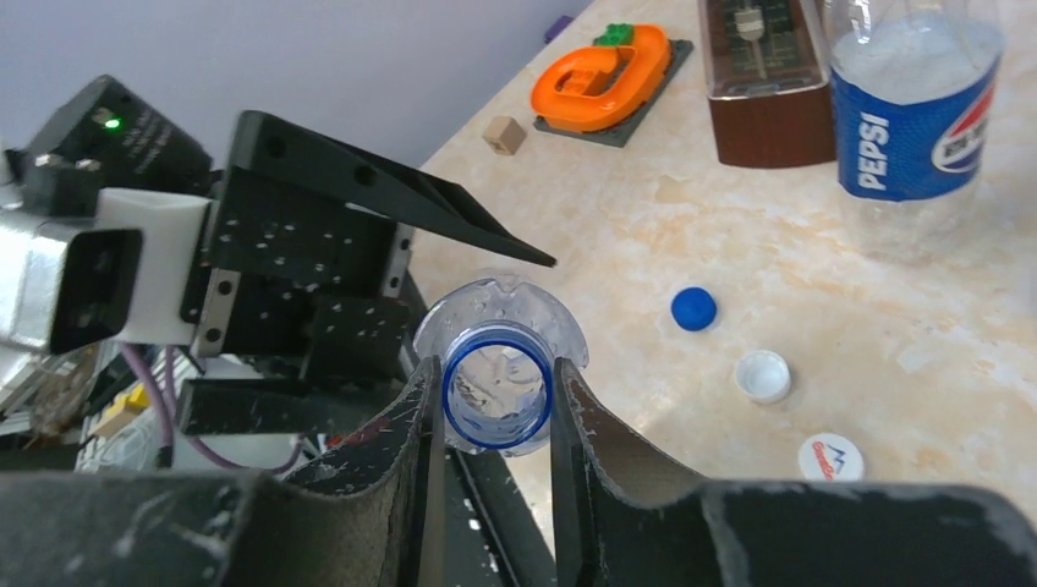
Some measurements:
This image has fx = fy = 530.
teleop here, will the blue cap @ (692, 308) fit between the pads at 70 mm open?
Yes.
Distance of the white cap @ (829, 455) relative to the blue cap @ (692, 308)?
123 mm.
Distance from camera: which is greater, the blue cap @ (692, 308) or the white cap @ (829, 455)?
The blue cap.
